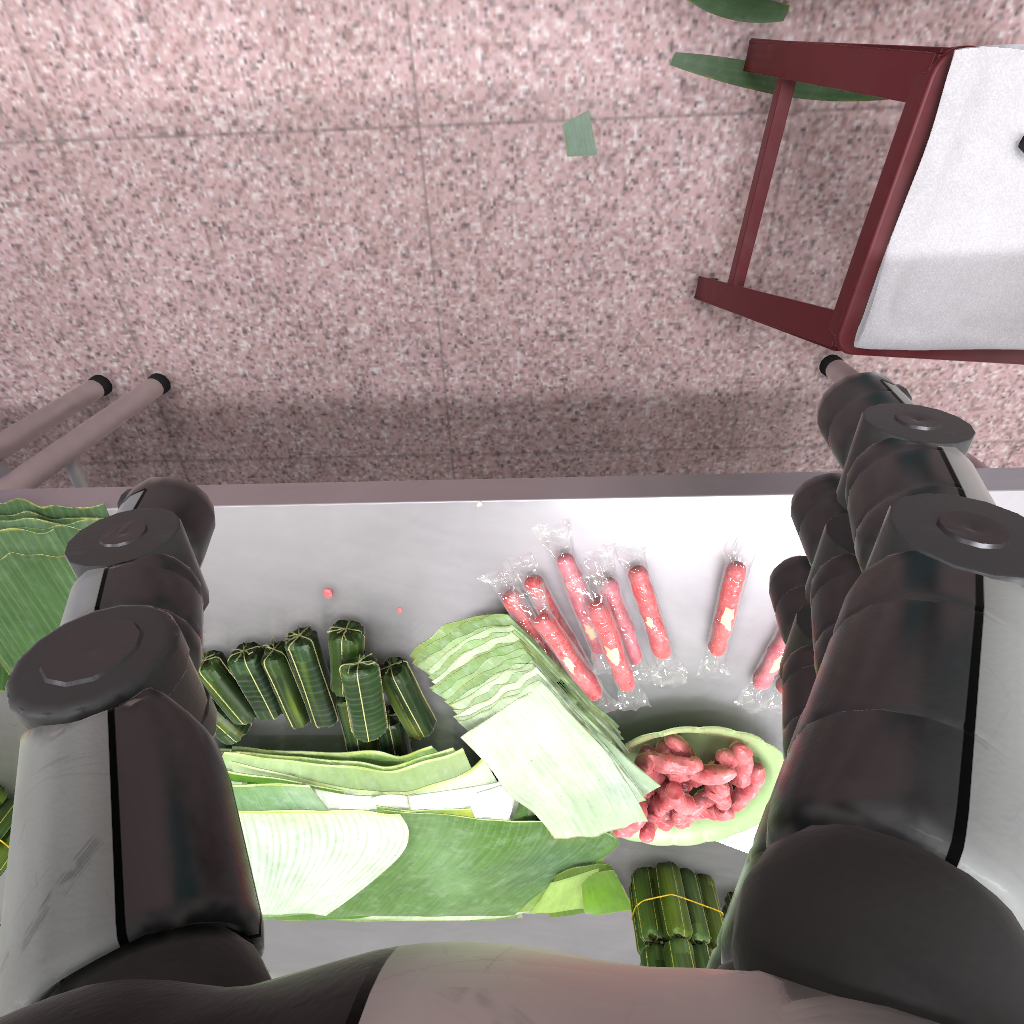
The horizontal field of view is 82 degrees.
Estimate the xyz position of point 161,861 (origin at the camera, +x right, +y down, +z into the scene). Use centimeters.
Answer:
(-3.6, 3.6, 6.1)

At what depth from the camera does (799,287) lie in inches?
42.70

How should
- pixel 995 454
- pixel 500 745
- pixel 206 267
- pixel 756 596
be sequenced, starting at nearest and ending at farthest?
1. pixel 756 596
2. pixel 500 745
3. pixel 206 267
4. pixel 995 454

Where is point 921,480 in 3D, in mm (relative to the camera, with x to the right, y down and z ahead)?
(56, -4, 81)

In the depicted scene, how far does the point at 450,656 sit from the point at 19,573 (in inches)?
14.57

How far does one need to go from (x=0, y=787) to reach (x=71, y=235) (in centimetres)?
91.6

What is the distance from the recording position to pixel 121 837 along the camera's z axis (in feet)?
0.20

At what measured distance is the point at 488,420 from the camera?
1239 millimetres

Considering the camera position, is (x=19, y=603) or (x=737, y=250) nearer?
(x=19, y=603)

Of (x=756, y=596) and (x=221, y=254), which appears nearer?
(x=756, y=596)

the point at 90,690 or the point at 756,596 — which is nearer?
the point at 90,690

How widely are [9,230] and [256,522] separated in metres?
1.03

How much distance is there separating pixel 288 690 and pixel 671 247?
949mm

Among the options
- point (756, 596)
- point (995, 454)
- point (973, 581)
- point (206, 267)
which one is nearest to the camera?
point (973, 581)

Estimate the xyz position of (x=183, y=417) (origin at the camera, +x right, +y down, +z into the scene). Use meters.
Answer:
(-0.694, -0.200, 1.246)

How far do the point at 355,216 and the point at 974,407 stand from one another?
1.27 meters

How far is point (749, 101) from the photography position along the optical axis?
3.060 ft

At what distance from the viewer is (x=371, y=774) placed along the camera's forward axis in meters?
0.59

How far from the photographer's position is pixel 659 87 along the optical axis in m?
0.92

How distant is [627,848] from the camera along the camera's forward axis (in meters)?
0.74

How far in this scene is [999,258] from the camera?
633mm

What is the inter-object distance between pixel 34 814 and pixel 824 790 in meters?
0.08

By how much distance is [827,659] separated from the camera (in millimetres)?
62
